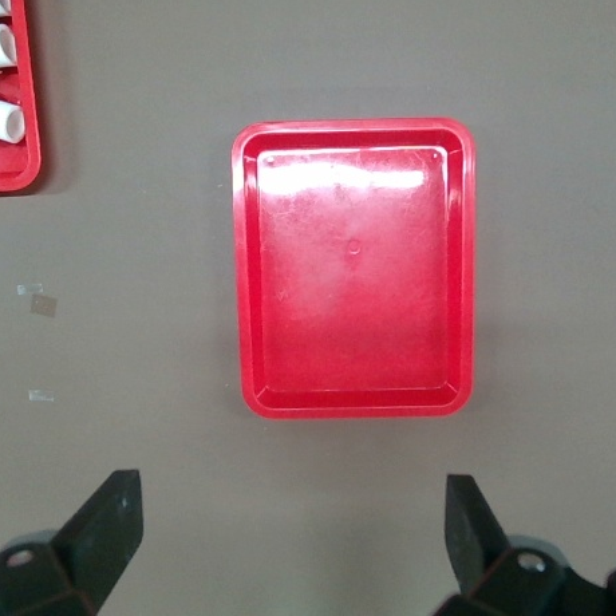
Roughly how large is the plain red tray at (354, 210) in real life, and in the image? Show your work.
Actual size ~ 32.9 cm
Edges: (352, 121), (359, 417)
Apparent size = sqrt((359 - 352)**2 + (417 - 121)**2) = 296 px
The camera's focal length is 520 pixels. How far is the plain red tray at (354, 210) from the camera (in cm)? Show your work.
Distance = focal length * actual size / apparent size = 520 * 32.9 / 296 = 57.8 cm
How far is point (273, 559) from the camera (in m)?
0.654
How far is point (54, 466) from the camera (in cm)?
64.3
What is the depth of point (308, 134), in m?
0.561
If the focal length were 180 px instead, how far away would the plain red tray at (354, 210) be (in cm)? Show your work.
Distance = focal length * actual size / apparent size = 180 * 32.9 / 296 = 20.0 cm
